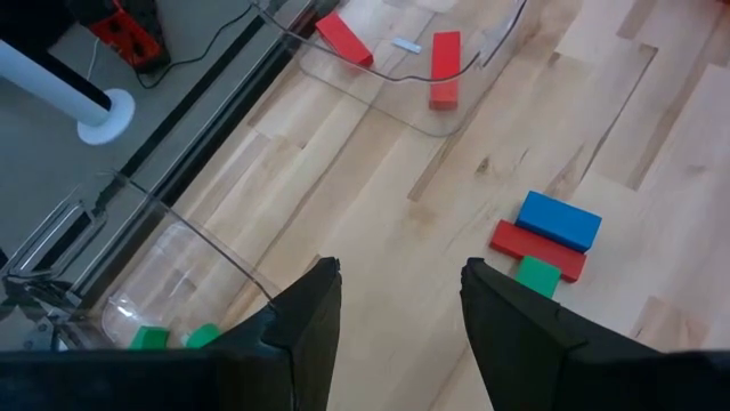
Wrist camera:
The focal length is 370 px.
the blue block at (566,224) - width = 1.3 in.
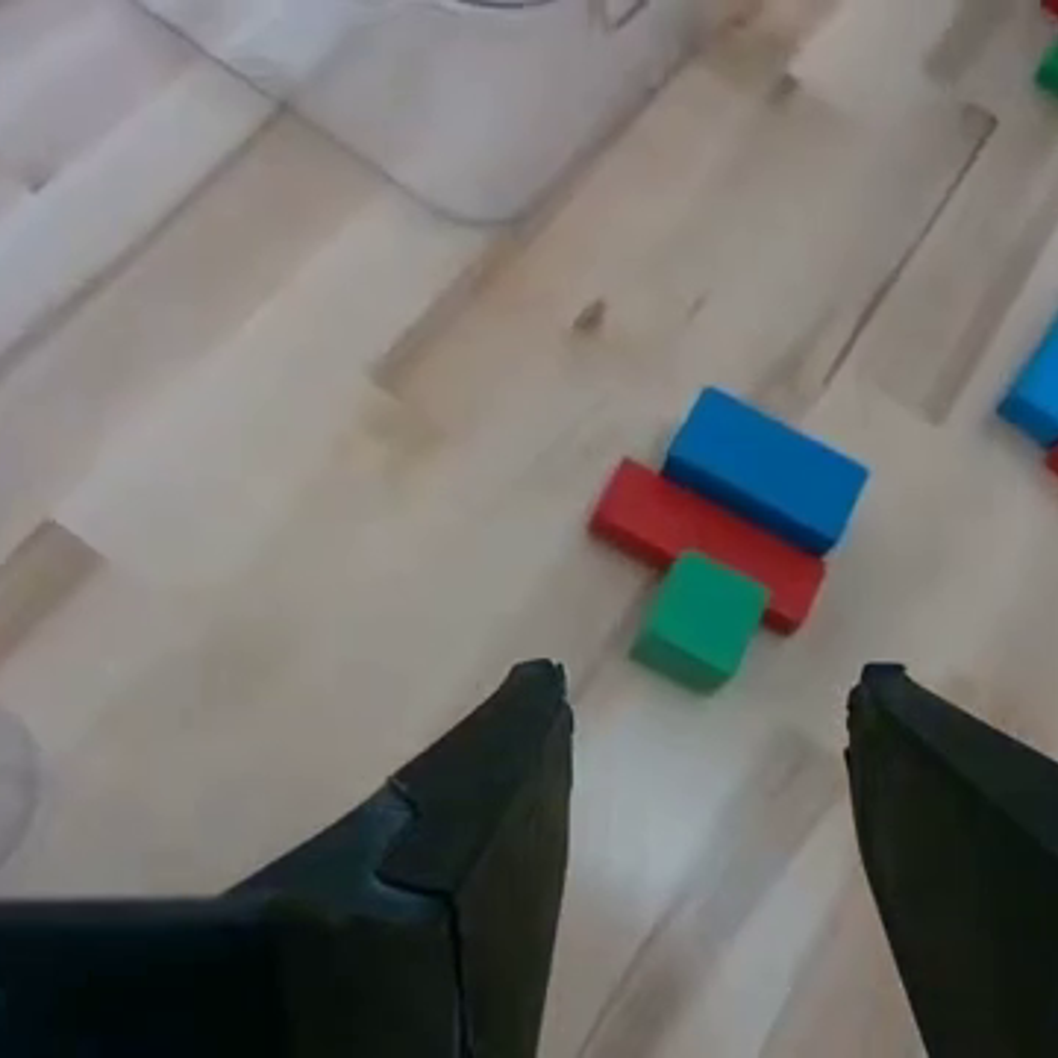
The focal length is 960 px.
the green block at (712,601) - width = 1.1 in.
